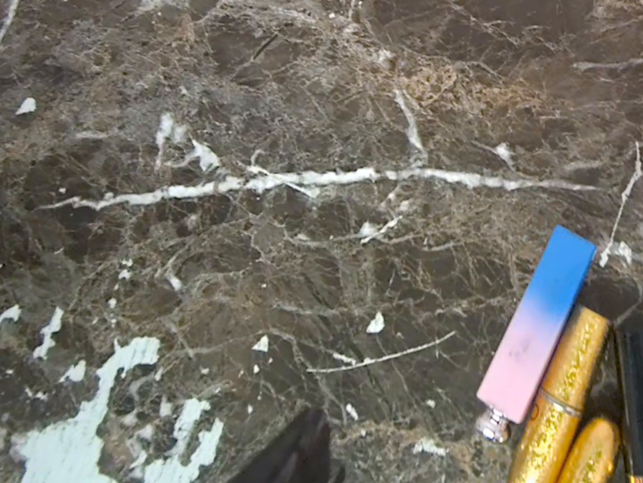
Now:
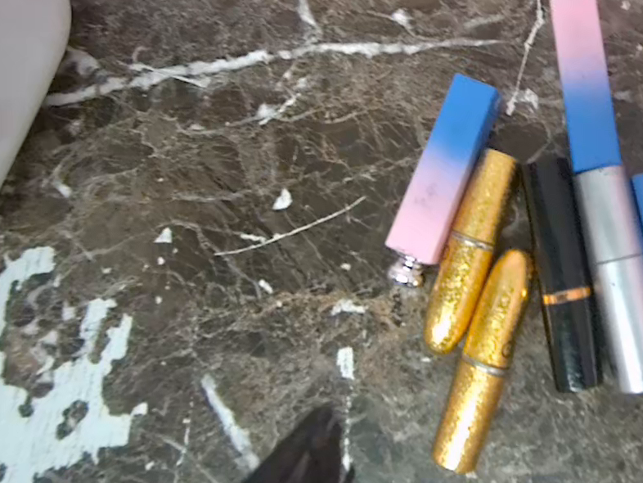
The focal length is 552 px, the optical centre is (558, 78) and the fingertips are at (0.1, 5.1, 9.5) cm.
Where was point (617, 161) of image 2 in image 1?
out of view
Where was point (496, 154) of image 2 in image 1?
[590, 313]
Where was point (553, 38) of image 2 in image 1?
out of view
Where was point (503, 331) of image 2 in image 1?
out of view
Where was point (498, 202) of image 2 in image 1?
[589, 366]
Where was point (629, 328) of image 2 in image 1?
out of view
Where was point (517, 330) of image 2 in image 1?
out of view
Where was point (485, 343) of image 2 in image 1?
out of view
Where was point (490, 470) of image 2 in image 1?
out of view
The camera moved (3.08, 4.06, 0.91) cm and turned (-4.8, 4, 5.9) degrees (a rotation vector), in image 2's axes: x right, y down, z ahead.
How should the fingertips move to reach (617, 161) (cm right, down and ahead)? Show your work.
In image 1: out of view, so can't triangulate
Depth ~ 21.7 cm
Right of the camera ~ 2.3 cm
Down from the camera ~ 3.0 cm
From the fingertips = (right, down, depth) - fingertips = (2.3, 3.0, 21.7) - (0.1, 5.1, 9.5) = (2.2, -2.1, 12.2) cm
Would the fingertips close on that exact spot? no
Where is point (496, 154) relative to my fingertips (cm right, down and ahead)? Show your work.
In image 1: (590, 313)
Lens distortion: small, but non-square pixels can throw off triangulation
Depth ~ 22.3 cm
Right of the camera ~ -2.5 cm
Down from the camera ~ 2.8 cm
From the fingertips = (right, down, depth) - fingertips = (-2.5, 2.8, 22.3) - (0.1, 5.1, 9.5) = (-2.6, -2.3, 12.8) cm
Would the fingertips close on that exact spot? no
